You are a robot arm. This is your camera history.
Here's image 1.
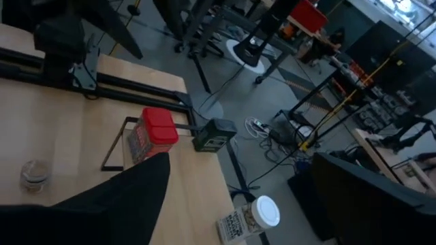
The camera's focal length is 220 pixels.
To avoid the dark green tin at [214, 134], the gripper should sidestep right.
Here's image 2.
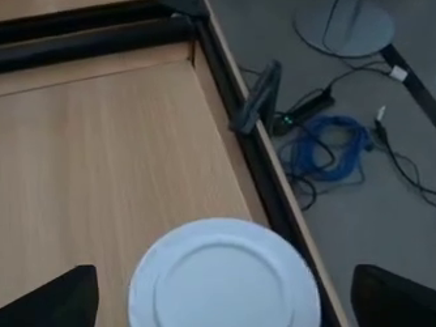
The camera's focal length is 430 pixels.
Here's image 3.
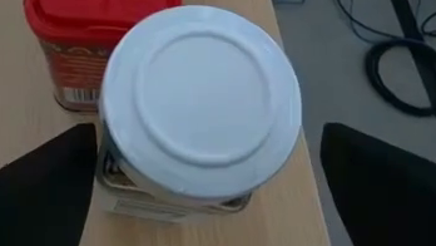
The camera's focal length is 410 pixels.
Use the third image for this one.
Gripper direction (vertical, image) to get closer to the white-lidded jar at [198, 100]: up.
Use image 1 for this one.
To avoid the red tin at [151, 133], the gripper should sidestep right.
